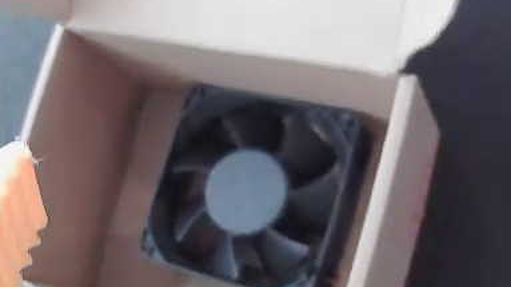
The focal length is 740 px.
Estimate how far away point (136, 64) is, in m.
0.37
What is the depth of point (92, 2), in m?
0.33
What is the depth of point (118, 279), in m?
0.37
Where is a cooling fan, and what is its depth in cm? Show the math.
Pixel: (254, 202)
Endpoints: (168, 160), (351, 215)
Span in pixels = sqrt((351 - 168)^2 + (215 - 160)^2) = 191 px
True span ≈ 9.5 cm
Distance = focal length * true span / span in pixels = 740 * 9.5 / 191 = 36.8 cm
